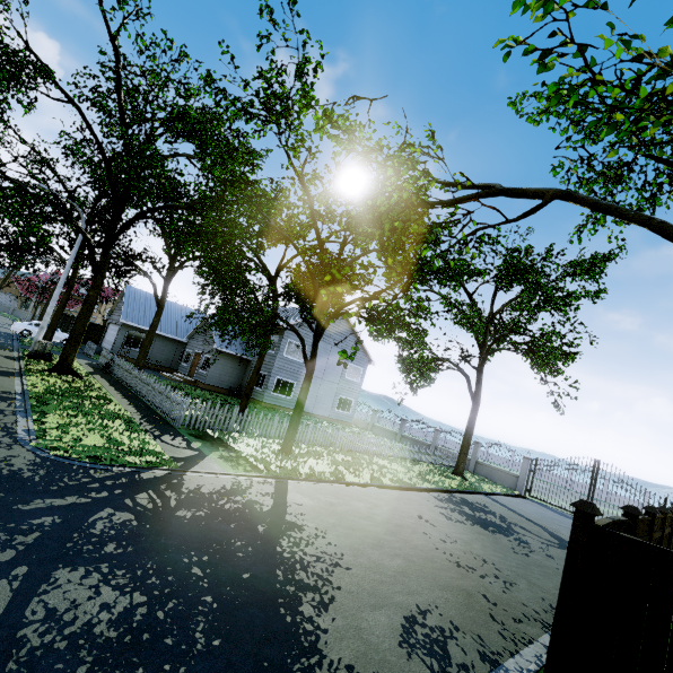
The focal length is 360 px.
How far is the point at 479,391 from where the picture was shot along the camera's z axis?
75.0 ft

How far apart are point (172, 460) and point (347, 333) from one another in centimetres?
2372

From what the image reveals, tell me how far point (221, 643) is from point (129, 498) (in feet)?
11.8

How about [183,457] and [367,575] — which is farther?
[183,457]

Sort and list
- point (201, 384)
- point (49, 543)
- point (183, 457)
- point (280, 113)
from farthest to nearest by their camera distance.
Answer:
point (201, 384) > point (183, 457) > point (280, 113) > point (49, 543)

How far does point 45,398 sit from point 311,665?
1150cm

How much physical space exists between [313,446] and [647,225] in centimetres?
1416

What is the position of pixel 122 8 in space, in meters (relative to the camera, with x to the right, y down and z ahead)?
(-6.04, -9.24, 10.30)

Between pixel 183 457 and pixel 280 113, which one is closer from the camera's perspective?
pixel 280 113

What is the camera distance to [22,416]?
8998mm

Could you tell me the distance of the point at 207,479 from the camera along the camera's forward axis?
8.49 meters

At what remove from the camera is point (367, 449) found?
1949 cm

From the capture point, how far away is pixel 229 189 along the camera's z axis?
44.3 ft

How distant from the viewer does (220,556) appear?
17.4 feet

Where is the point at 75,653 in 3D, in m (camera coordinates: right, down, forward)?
(-2.27, 2.75, 3.07)

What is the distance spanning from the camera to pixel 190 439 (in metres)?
11.6

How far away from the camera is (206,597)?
14.1ft

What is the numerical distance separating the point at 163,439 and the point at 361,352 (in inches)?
946

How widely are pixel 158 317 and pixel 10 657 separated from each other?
81.3ft

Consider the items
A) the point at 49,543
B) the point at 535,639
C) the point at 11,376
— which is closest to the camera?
the point at 49,543

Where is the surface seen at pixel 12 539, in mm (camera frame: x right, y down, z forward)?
(-3910, 2452, 4295)

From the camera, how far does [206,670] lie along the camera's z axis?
10.8ft

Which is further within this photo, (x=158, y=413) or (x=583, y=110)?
(x=158, y=413)
